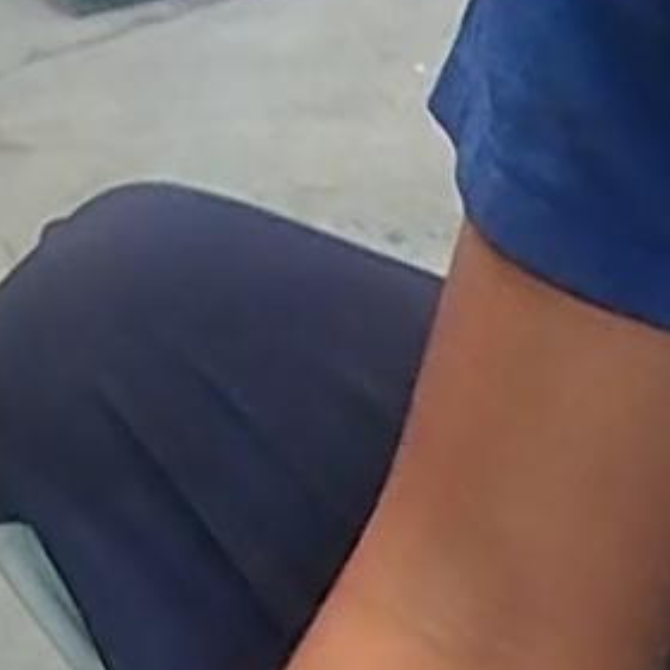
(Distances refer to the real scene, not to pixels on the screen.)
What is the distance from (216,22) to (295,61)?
0.505 feet

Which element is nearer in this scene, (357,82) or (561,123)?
(561,123)

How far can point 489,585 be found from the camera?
29.5 centimetres

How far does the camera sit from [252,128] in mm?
1318

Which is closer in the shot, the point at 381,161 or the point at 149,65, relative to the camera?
the point at 381,161

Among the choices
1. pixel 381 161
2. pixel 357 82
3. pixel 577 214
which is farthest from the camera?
pixel 357 82

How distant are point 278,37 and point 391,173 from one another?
0.343 metres

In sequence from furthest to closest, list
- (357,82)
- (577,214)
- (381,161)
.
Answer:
(357,82) → (381,161) → (577,214)

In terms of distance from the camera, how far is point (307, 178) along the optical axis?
1.237 metres

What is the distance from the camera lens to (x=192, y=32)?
1.525 metres

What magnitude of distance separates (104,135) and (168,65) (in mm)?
168

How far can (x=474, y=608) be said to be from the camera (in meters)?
0.296

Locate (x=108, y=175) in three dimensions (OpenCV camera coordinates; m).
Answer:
(-0.211, -0.149, 1.306)

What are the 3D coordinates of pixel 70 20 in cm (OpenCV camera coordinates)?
(-29.9, -35.6, 157.9)

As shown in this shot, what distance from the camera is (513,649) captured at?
0.297 m

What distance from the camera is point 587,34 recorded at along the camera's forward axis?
27.0cm

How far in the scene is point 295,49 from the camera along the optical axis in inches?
57.52

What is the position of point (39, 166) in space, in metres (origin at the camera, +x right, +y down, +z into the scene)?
(-0.271, -0.155, 1.279)

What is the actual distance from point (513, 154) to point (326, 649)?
116 mm

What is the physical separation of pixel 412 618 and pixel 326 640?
0.025m

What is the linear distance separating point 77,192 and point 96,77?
0.726 feet

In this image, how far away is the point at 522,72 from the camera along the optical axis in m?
0.282
